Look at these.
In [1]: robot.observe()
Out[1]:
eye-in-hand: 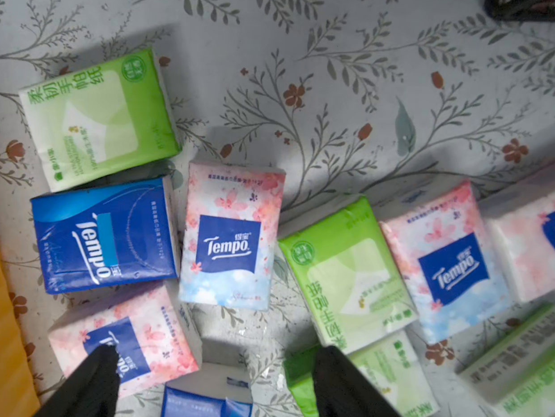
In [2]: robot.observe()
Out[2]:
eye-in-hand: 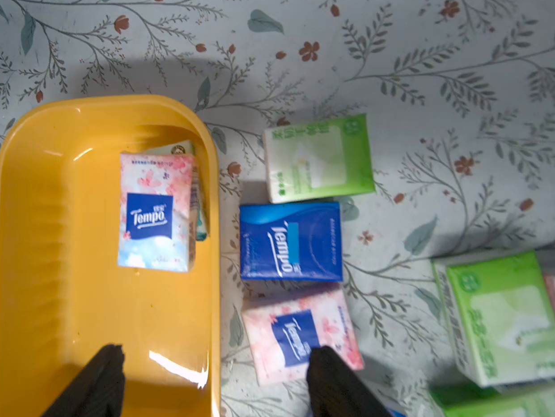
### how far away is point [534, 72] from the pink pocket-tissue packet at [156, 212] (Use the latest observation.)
30cm

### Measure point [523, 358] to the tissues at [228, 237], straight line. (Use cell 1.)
20cm

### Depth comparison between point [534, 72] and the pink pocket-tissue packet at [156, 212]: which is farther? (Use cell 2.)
Point [534, 72]

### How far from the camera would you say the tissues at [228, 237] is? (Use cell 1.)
16cm

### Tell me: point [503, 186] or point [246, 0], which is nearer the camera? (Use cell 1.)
Point [246, 0]

